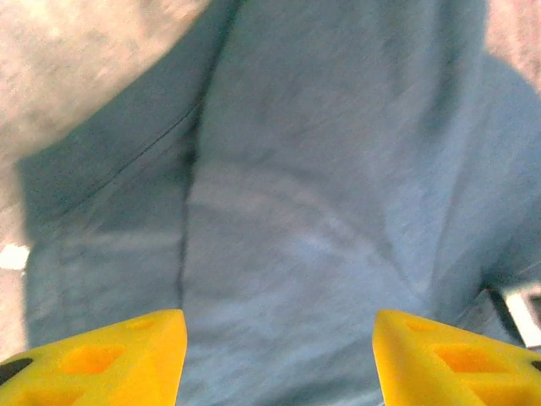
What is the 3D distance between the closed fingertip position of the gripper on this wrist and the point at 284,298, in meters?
0.084

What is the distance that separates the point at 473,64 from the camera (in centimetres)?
18.1

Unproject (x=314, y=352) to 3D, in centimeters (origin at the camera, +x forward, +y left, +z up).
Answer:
(20.2, -2.4, -9.1)

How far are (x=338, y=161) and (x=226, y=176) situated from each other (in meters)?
0.057

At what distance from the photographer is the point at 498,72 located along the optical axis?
0.193 m

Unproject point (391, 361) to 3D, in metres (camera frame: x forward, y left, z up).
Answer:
(0.080, -0.028, -0.038)

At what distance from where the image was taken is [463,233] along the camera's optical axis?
23.3cm

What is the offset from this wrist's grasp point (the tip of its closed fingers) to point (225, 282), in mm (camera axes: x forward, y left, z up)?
(62, 24, -2)

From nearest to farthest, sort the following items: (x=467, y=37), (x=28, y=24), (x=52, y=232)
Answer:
(x=28, y=24), (x=52, y=232), (x=467, y=37)

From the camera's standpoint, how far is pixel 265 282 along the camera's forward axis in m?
0.166

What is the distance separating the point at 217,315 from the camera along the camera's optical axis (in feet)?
0.522

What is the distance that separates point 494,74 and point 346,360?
0.200m

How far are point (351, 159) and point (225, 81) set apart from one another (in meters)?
0.073

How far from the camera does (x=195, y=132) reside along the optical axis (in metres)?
0.125

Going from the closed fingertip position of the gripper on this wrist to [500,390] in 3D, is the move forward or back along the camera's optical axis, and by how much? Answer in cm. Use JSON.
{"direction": "back", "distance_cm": 3.5}

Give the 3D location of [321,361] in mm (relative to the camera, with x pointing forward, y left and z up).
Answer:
(209, -30, -100)

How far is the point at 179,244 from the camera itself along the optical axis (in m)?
0.138

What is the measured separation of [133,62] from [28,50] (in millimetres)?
28

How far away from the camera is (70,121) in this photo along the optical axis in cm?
10.6

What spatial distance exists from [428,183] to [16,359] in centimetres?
20.0

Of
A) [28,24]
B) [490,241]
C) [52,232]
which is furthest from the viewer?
[490,241]

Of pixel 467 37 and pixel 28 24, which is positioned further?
pixel 467 37

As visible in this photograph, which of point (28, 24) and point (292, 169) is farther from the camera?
point (292, 169)

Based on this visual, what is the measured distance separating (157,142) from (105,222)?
0.035 m

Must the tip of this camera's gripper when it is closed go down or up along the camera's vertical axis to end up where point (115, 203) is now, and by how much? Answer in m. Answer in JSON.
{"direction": "up", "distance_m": 0.035}

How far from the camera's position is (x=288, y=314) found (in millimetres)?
181
